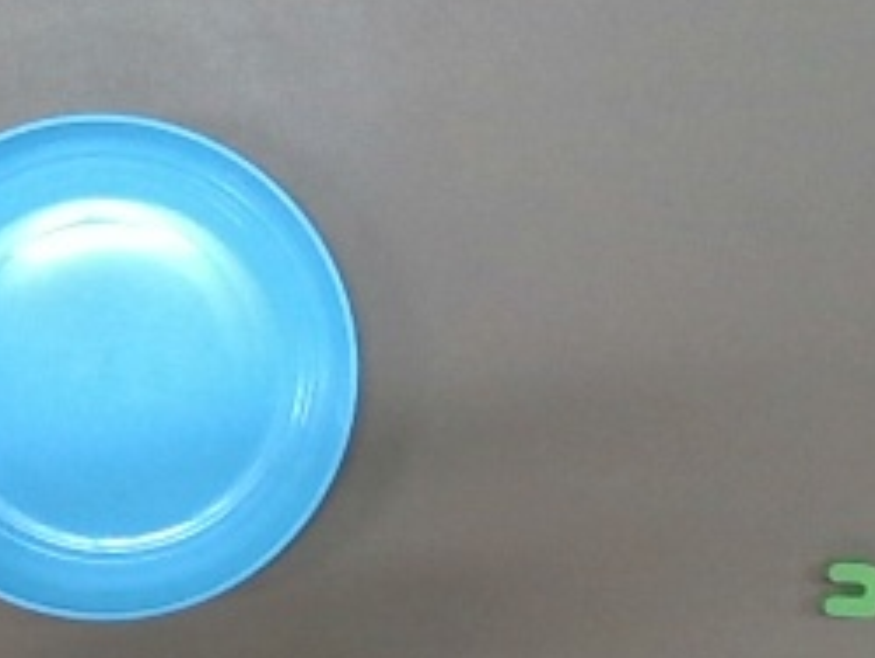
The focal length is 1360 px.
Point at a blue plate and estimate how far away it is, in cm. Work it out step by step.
Location: (103, 327)
Endpoints: (105, 117), (105, 617)
Apparent size = 617 − 117 = 500 px
True size ≈ 19.6 cm
Depth = focal length × true size ÷ apparent size = 1360 × 19.6 ÷ 500 = 53.3 cm
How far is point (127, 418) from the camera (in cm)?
54.8
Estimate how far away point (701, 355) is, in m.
0.555
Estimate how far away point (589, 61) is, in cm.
53.5
